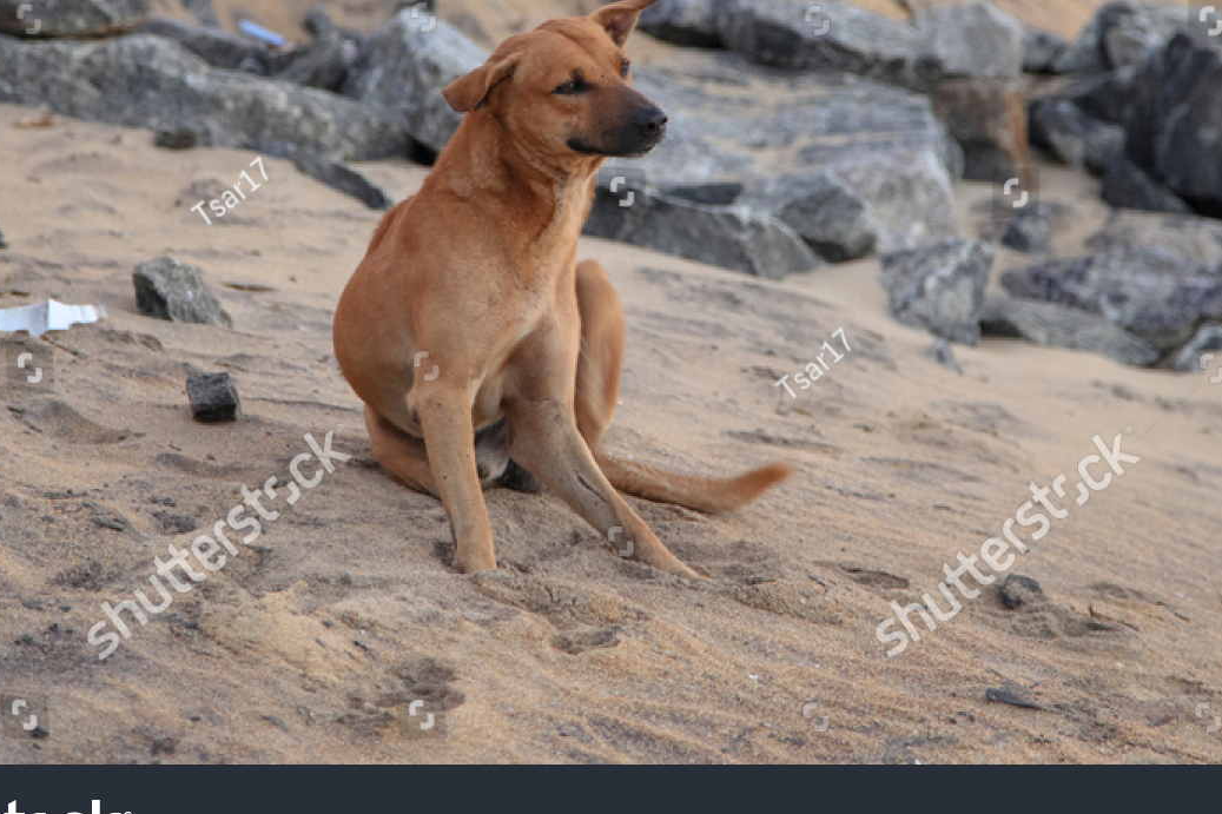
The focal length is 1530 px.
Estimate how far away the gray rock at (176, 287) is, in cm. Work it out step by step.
Endpoints: (137, 304), (229, 314)
Actual span ≈ 34.7 cm
Apparent span = sqrt((229 - 137)^2 + (314 - 304)^2) = 93 px
Depth = focal length * actual span / apparent span = 1530 * 34.7 / 93 = 570.9 cm
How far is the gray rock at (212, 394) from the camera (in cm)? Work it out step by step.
Endpoints: (187, 396), (238, 396)
Actual span ≈ 15.6 cm
Apparent span = 238 - 187 = 51 px
Depth = focal length * actual span / apparent span = 1530 * 15.6 / 51 = 468.0 cm
